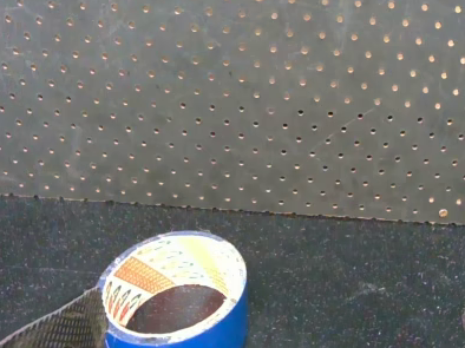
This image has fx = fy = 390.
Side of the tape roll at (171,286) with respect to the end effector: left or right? left
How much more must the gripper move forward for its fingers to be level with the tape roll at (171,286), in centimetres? 13.5 centimetres
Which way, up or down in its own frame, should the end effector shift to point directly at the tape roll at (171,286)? down
